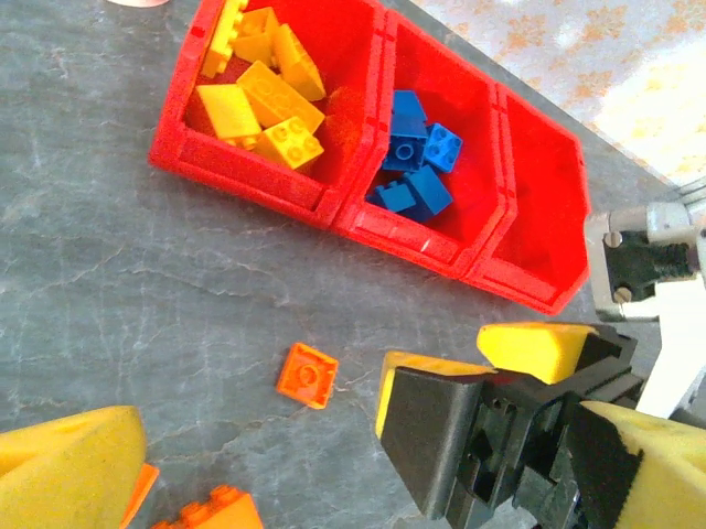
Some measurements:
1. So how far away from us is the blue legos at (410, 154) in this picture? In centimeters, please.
34.8 cm.
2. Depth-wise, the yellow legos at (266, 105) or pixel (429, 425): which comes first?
Pixel (429, 425).
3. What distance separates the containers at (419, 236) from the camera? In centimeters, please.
32.2 cm.
